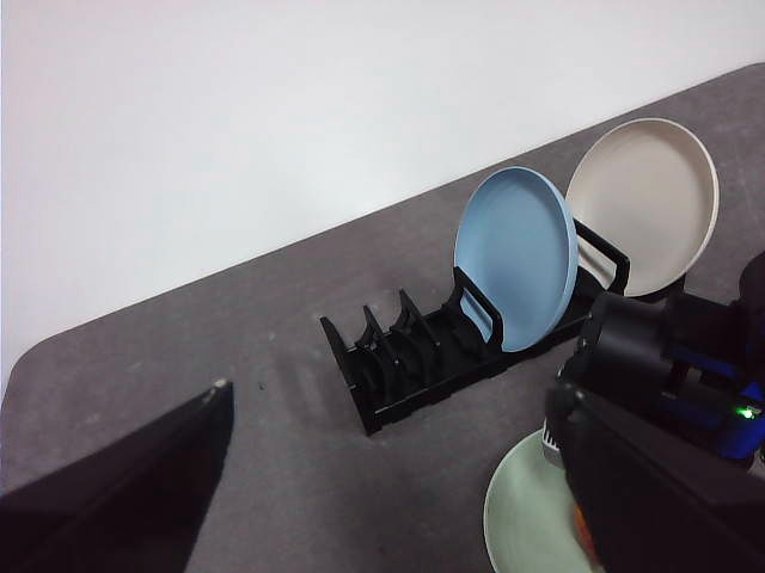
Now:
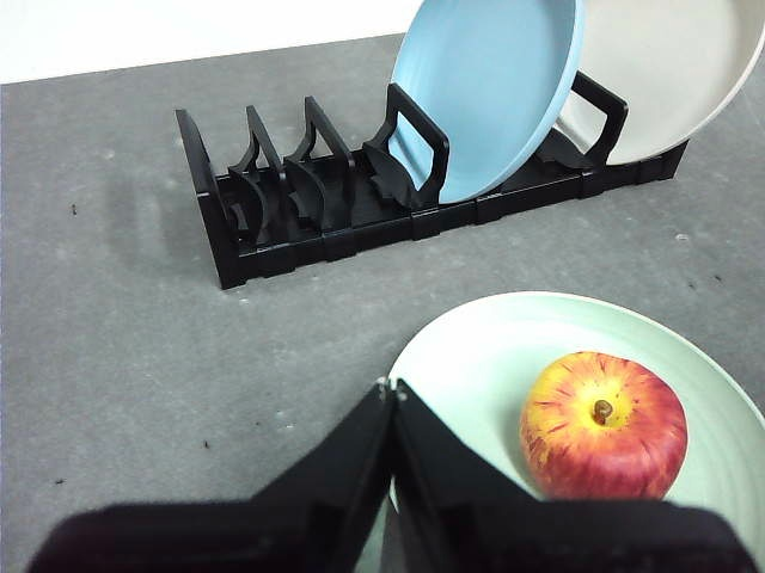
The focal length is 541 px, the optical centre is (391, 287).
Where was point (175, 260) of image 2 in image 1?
[333, 417]
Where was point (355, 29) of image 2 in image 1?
[419, 187]
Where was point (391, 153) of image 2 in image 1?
[463, 309]
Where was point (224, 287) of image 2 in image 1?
[368, 433]
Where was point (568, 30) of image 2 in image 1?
[566, 245]
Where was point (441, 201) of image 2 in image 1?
[504, 350]
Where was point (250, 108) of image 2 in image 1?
[365, 306]
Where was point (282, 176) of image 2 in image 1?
[396, 362]
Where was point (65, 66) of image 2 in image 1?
[222, 264]
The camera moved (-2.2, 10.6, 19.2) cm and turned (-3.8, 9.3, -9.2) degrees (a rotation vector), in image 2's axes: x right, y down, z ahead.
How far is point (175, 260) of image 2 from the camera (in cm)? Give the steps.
In image 1: (333, 417)
Lens distortion: small
Without the rotation = (333, 417) rotated by (3.8, -9.3, 9.2) degrees = (226, 365)
Parallax in y = 365 - 260 = 105 px
Pixels from centre = 365 - 287 = 78 px
Depth = (focal length * move down - pixels from centre * move ahead) / parallax = (541 * 10.6 - 78 * 19.2) / 105 = (5734.6 - 1497.6) / 105 = 4237 / 105 = 40.4 cm
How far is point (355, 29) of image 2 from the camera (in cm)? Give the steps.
In image 1: (419, 187)
Lens distortion: small
Without the rotation = (419, 187) rotated by (3.8, -9.3, 9.2) degrees = (350, 148)
Parallax in y = 148 - 29 = 119 px
Pixels from centre = 148 - 287 = -139 px
Depth = (focal length * move down - pixels from centre * move ahead) / parallax = (541 * 10.6 - (-139) * 19.2) / 119 = (5734.6 - (-2668.8)) / 119 = 8403.4 / 119 = 70.6 cm
